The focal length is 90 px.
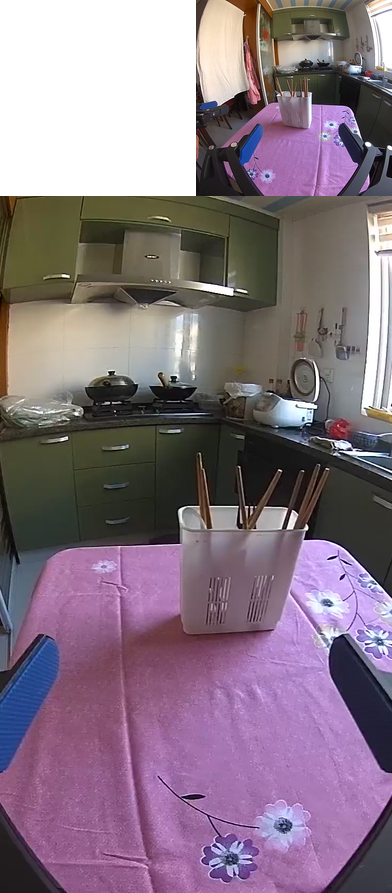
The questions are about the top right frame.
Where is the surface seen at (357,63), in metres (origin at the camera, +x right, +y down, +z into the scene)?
(1.171, -0.650, 1.338)

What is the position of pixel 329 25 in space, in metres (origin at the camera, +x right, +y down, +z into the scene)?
(0.825, -1.795, 1.626)

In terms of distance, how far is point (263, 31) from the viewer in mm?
1268

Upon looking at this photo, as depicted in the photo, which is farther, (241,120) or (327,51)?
(327,51)

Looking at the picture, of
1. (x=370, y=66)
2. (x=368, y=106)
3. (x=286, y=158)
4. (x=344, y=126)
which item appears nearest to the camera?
(x=344, y=126)

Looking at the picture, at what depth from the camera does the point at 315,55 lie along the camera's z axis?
6.995 ft

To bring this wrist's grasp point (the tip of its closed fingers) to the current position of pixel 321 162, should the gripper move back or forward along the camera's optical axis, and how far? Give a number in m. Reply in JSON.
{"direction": "forward", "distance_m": 0.109}

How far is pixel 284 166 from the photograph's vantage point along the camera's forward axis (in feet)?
0.784

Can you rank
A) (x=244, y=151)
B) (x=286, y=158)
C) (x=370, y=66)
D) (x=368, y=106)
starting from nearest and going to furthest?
1. (x=244, y=151)
2. (x=286, y=158)
3. (x=368, y=106)
4. (x=370, y=66)

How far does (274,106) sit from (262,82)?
79.4 cm

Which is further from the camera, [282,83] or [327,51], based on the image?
[327,51]

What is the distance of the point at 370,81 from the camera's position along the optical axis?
0.829 metres

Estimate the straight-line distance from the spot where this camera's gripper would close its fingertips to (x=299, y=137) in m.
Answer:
0.267

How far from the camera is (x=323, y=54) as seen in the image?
2.102 meters

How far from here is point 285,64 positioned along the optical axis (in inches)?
88.78

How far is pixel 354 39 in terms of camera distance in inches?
56.97

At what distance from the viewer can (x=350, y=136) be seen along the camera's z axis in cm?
7.3

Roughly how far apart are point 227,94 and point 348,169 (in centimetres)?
126.2

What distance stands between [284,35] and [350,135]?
2111 mm

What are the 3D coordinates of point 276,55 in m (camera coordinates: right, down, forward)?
(-0.439, -1.035, 2.100)

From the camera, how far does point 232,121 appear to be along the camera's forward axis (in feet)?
5.718

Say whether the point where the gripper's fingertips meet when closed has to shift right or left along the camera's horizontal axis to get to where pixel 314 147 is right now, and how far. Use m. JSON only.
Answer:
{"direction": "right", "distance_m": 0.065}

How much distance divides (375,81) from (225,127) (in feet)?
9.020

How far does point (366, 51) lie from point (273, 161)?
2019 mm

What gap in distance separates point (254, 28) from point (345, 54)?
2135 millimetres

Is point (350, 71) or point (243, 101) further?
point (243, 101)

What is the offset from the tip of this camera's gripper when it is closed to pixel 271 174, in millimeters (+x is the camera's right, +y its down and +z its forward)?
(-84, 197, 84)
